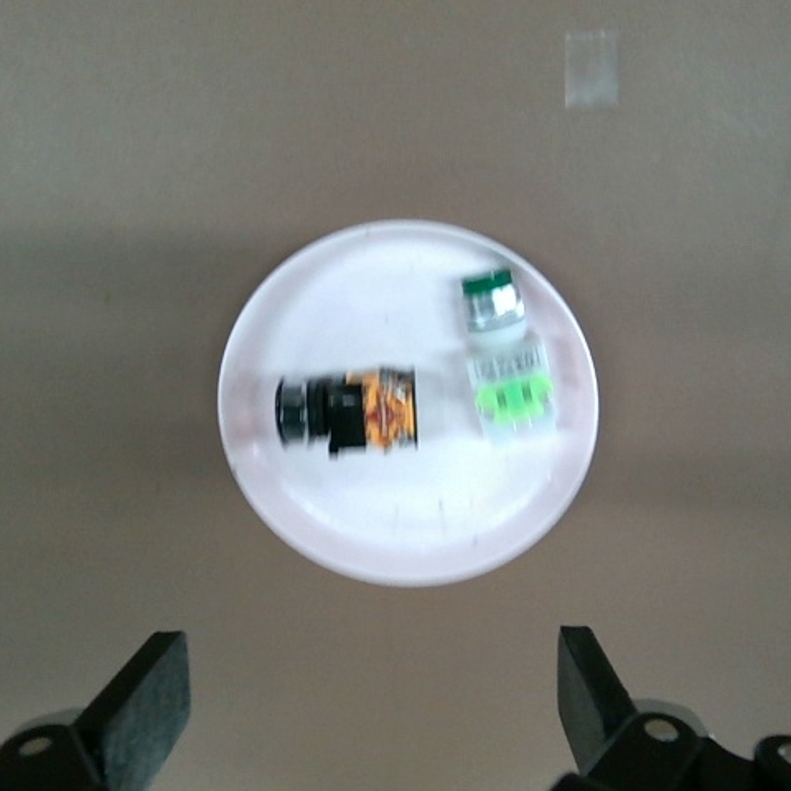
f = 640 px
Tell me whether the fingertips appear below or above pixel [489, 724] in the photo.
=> Above.
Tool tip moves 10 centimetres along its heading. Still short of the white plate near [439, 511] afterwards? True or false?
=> True.
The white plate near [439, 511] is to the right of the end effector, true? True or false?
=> True.
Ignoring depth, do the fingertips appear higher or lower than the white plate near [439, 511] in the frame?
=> Lower.
